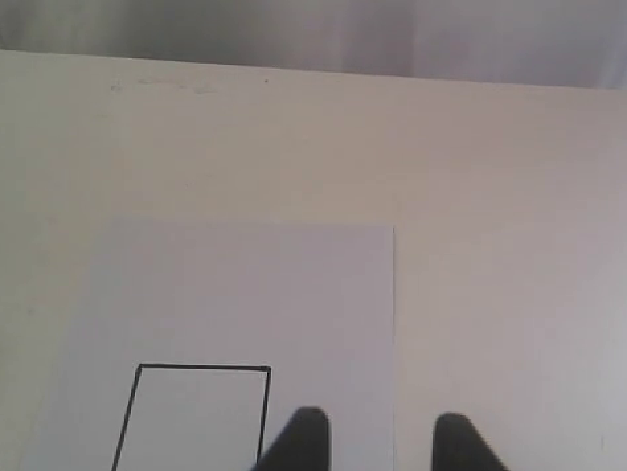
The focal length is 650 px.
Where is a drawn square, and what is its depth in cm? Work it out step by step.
Position in the image: (191, 439)
Opposite edges: (119, 437), (260, 441)
Size in pixels = √((260 - 119)² + (441 - 437)²) = 141 px
Actual size ≈ 8.6 cm
Depth = focal length · actual size / size in pixels = 650 · 8.6 / 141 = 39.6 cm
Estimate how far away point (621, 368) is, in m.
0.44
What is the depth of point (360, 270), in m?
0.48
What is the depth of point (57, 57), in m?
0.61
